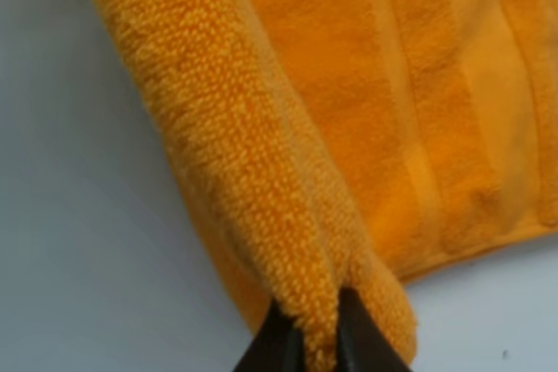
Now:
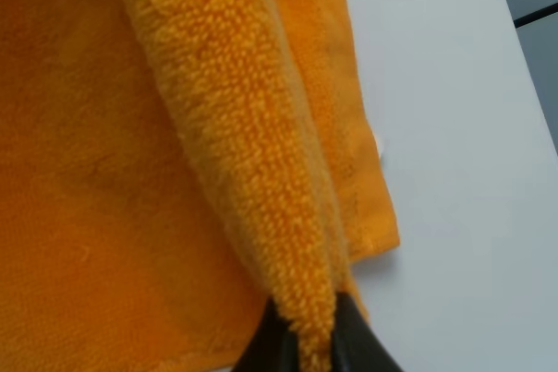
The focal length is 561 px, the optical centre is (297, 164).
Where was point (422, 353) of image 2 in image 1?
out of view
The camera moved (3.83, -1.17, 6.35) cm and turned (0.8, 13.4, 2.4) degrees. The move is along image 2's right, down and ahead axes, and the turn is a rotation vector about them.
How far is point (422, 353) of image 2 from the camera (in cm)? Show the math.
Match in image 1: out of view, so can't triangulate
Depth by eye ≈ 27.0 cm
